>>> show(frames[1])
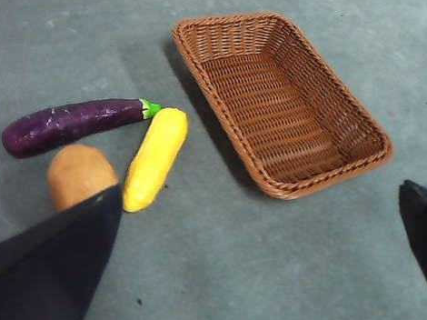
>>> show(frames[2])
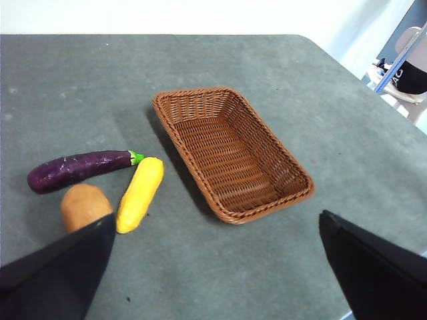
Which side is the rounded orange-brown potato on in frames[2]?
left
